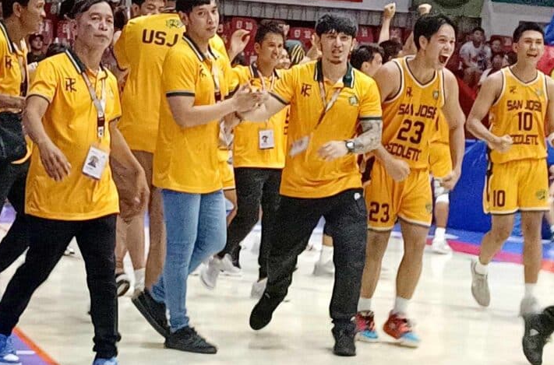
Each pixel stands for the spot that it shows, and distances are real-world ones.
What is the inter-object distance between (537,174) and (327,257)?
7.36 feet

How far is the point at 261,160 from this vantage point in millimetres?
7760

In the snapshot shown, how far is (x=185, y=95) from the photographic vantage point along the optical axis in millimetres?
5462

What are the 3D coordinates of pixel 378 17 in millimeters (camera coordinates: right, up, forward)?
(1699, 2770, 19224)

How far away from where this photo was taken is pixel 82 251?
5024mm

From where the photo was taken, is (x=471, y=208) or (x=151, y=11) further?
(x=471, y=208)

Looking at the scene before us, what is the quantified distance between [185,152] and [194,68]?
0.41 metres

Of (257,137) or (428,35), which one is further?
(257,137)

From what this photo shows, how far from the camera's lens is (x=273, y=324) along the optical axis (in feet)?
22.2

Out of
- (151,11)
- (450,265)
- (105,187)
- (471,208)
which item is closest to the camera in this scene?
(105,187)

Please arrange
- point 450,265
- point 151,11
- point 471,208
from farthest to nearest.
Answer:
point 471,208 > point 450,265 > point 151,11

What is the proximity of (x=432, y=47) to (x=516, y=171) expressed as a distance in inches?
59.4

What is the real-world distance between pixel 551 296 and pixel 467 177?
502 cm

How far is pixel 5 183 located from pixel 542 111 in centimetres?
350

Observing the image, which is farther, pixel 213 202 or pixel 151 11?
pixel 151 11

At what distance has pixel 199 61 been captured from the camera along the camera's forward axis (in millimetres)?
5588

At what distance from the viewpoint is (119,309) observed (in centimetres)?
710

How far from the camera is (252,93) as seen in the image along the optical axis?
17.2 feet

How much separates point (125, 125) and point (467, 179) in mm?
7510

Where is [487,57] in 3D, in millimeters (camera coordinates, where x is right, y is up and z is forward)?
(3471, 2057, 18925)

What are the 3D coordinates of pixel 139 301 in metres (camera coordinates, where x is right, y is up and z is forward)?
(-0.72, -0.62, 6.00)

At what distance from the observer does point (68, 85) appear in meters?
4.94

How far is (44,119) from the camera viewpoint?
4999 millimetres
